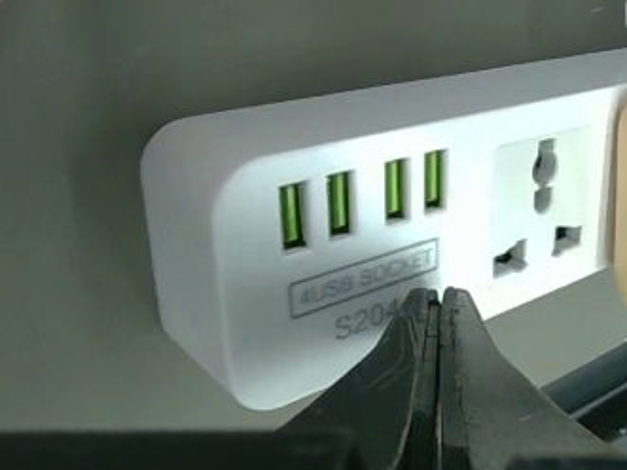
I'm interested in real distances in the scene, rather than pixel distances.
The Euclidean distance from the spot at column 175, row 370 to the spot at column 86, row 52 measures 7 cm.
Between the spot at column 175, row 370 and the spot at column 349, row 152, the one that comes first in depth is the spot at column 349, row 152.
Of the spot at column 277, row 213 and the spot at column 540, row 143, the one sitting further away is the spot at column 540, row 143.
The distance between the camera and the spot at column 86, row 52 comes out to 13 cm.
